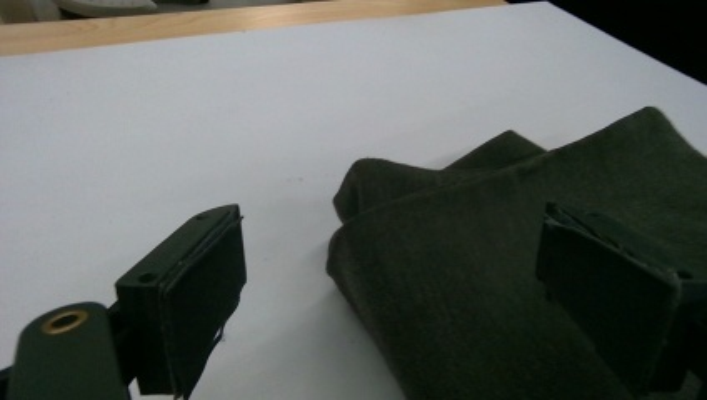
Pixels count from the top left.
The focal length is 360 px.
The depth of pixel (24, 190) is 6.7 in.
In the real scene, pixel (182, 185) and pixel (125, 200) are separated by 1.0 in, point to point.
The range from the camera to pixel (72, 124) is 8.0 in.
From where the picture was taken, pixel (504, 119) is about 10.5 in away.
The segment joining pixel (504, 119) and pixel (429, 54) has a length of 3.9 in.
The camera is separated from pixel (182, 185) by 7.3 in.
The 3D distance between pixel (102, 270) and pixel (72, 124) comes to 4.2 in.
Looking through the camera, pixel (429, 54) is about 12.6 in away.
